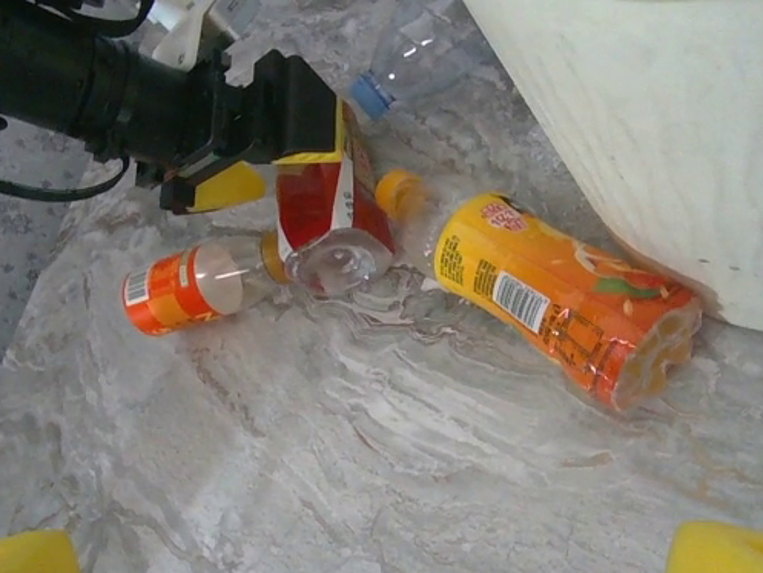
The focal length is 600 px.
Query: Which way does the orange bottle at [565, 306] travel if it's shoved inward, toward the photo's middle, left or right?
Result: left
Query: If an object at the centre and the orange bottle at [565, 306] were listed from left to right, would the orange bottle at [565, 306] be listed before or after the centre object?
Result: after
